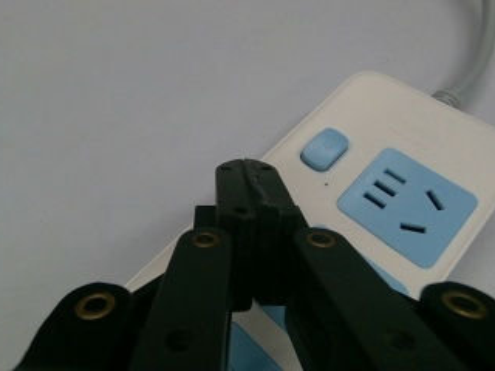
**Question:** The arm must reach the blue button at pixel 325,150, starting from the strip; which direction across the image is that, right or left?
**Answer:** Left.

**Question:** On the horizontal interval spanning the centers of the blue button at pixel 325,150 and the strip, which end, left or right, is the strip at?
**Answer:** Right.

